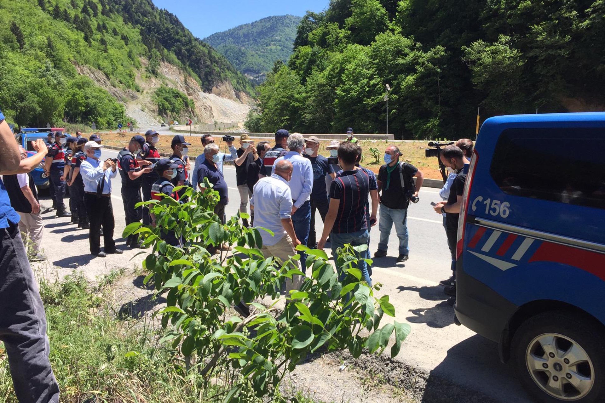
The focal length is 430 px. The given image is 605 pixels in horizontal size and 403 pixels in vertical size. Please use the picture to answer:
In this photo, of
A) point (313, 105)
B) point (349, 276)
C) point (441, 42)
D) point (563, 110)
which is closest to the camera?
point (349, 276)

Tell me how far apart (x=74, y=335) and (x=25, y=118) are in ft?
243

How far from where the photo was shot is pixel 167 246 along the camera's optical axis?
10.2ft

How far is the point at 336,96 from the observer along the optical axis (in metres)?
51.3

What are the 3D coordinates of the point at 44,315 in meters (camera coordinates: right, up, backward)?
(-1.54, -0.68, -2.55)

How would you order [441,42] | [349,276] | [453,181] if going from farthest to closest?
[441,42] > [453,181] > [349,276]

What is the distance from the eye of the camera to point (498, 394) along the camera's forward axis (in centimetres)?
329

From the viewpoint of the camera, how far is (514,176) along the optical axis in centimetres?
316

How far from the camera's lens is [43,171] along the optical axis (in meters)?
12.1

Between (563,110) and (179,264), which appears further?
(563,110)

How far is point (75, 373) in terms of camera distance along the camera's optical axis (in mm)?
3035

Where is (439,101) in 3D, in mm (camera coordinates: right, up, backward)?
(13114, 9591, -40844)

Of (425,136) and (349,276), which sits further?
(425,136)

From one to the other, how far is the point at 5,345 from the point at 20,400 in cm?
33

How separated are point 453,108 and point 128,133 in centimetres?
3773

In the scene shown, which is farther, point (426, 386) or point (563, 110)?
point (563, 110)

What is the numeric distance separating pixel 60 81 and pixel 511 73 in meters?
74.1

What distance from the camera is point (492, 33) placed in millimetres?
39406

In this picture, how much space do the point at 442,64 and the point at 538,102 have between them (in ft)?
31.9

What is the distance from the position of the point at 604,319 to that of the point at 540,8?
39794 millimetres

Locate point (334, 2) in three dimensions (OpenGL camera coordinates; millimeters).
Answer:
(5238, 32373, -69312)

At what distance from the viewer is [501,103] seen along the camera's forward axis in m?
38.2

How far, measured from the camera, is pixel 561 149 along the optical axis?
2.96 metres
